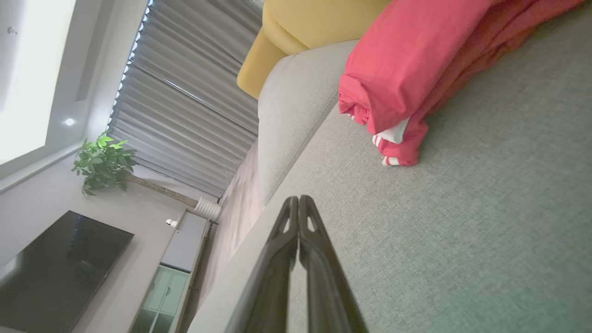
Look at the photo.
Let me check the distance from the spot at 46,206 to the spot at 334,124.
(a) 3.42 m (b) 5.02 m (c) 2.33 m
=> a
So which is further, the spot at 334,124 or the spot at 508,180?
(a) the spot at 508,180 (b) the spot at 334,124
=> b
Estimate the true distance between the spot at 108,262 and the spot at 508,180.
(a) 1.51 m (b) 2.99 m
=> b
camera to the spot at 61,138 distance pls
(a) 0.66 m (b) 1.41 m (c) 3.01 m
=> c
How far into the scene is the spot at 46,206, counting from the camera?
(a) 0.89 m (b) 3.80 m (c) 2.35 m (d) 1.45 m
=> c
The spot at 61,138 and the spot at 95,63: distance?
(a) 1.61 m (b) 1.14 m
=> b
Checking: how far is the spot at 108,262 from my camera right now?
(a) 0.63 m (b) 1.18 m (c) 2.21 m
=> c
